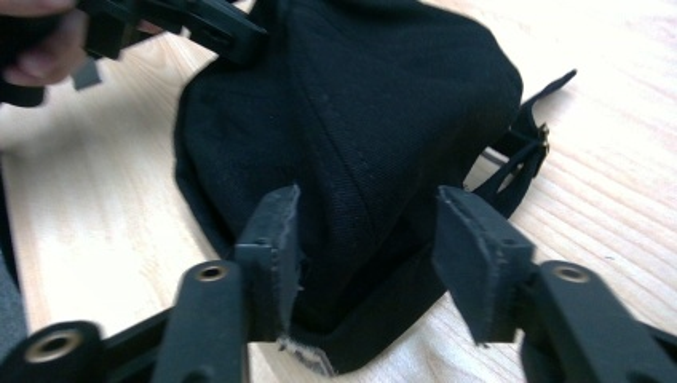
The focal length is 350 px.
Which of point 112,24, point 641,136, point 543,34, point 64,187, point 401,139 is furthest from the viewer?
point 543,34

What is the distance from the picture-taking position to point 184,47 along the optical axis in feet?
1.020

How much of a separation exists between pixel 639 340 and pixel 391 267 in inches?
3.15

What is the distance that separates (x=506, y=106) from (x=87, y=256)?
21.0 cm

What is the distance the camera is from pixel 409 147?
0.375ft

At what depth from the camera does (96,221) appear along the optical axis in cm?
19.3

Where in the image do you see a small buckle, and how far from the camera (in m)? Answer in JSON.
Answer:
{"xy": [543, 146], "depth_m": 0.177}

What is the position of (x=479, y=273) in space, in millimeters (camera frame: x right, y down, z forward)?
(30, 17, 72)

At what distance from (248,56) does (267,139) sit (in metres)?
0.070

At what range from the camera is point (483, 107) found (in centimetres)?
13.2

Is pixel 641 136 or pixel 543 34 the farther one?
pixel 543 34

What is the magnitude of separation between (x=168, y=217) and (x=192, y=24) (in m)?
0.105

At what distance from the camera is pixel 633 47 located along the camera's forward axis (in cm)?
23.7

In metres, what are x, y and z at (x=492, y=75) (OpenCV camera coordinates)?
(0.060, -0.045, 0.134)

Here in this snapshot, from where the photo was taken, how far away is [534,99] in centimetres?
21.1

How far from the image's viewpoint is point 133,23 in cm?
15.8

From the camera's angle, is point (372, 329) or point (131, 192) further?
point (131, 192)

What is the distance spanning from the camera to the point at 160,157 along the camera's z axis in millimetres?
221
